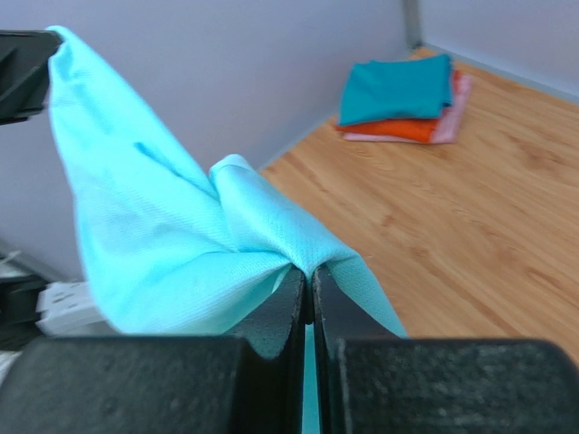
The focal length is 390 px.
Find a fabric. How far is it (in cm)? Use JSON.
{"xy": [394, 89], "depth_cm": 77.6}
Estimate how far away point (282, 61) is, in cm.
80.6
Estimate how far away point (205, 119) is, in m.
0.768
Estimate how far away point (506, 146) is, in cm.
71.8
